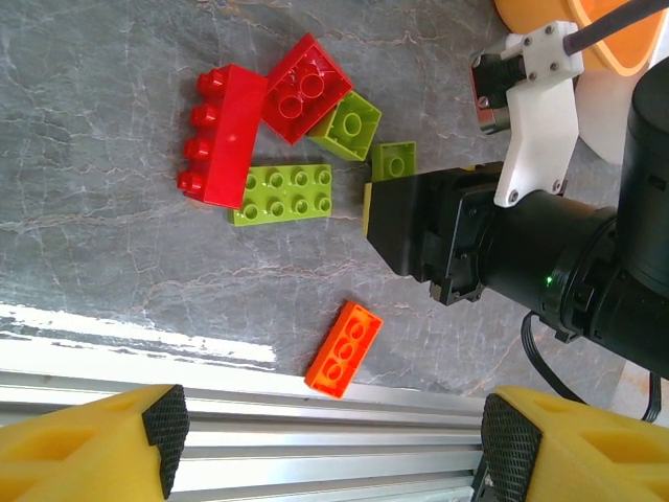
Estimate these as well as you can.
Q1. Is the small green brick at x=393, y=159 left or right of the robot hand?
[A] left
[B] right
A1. [B] right

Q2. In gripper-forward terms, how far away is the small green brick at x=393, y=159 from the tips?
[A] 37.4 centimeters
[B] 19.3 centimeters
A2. [B] 19.3 centimeters

